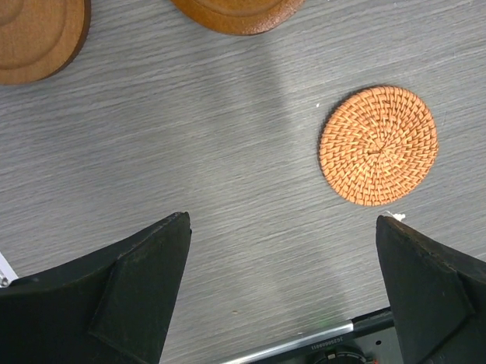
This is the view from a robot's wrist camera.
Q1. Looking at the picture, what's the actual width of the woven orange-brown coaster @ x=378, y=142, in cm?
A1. 9.7

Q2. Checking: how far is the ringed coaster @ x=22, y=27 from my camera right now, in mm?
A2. 204

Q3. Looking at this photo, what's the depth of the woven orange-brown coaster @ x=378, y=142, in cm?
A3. 26.7

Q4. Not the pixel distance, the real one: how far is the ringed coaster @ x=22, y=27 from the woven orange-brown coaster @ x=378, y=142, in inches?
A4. 9.9

